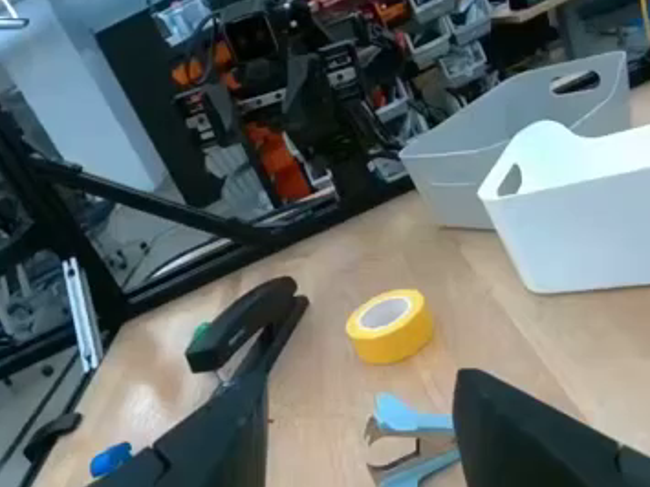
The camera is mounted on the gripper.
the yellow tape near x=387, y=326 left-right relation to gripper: right
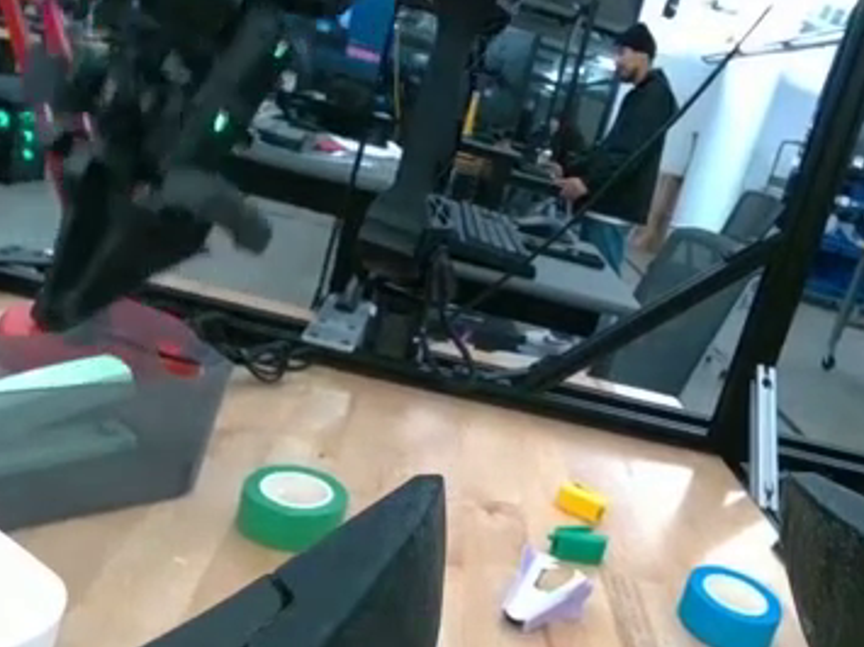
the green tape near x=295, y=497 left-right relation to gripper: left
